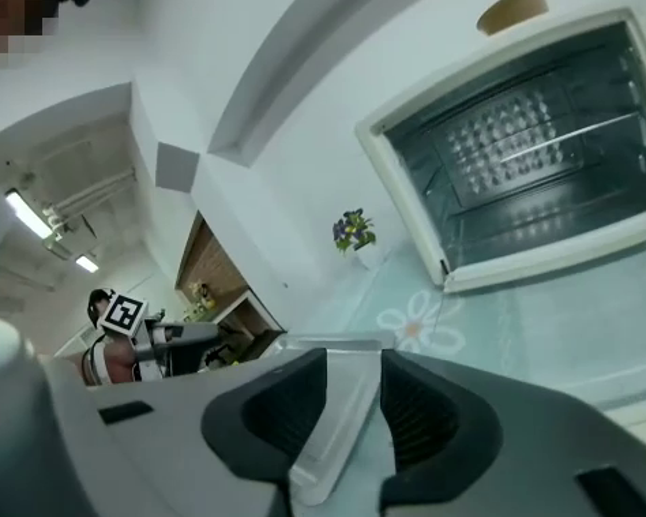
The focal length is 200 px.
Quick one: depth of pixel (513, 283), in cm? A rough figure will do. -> 20 centimetres.
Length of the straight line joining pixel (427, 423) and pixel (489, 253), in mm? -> 278 millimetres.
